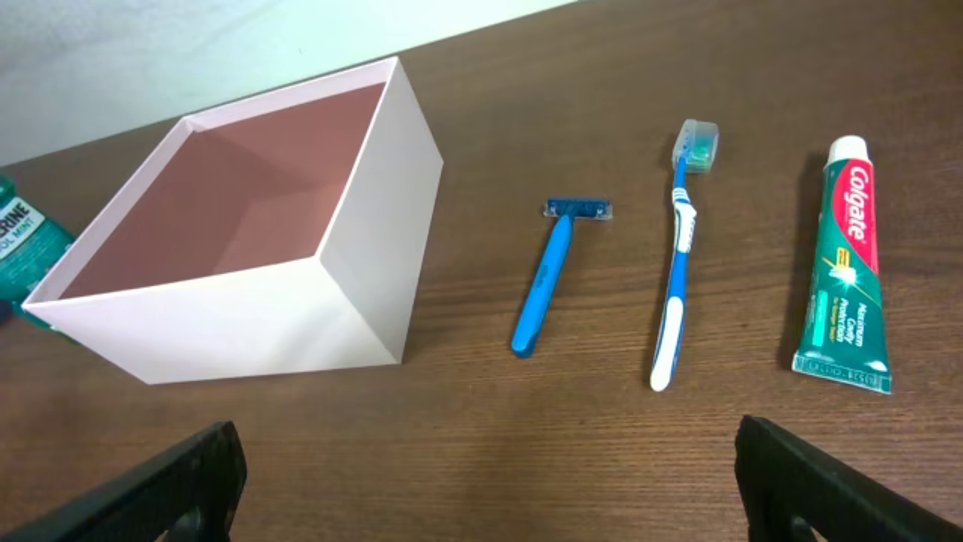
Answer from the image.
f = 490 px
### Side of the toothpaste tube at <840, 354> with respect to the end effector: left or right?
right

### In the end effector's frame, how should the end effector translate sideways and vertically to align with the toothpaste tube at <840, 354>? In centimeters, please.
right: 15.1, then down: 4.5

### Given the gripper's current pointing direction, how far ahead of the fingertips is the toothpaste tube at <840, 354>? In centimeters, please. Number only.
9.9

